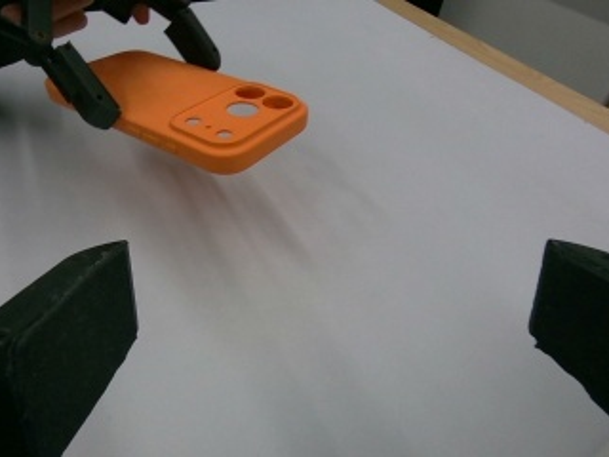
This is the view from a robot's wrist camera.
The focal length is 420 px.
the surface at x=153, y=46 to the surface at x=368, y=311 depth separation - 198mm
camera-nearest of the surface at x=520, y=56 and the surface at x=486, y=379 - The surface at x=486, y=379
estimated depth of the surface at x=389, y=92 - 403mm
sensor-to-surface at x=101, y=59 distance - 256mm
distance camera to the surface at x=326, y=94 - 392mm
